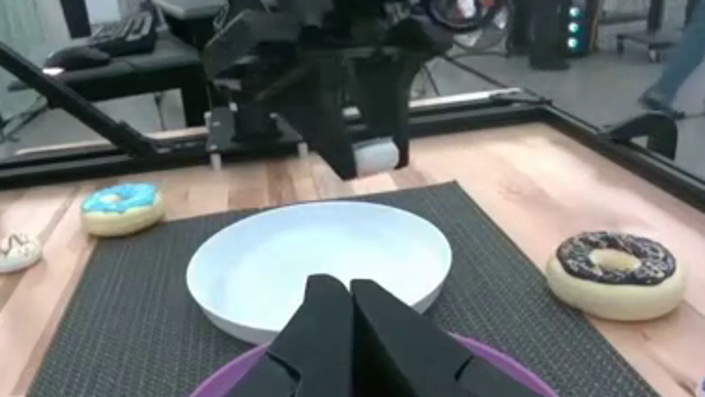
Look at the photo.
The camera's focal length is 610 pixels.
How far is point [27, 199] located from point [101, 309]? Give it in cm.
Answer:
About 31.0 cm, straight-line.
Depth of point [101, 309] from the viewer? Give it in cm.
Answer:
Roughly 44.4 cm.
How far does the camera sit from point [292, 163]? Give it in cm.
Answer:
The depth is 71.9 cm.
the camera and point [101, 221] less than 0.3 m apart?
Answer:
No
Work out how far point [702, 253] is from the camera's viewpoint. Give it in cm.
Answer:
47.3 cm from the camera.
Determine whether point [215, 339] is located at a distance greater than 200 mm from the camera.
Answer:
Yes
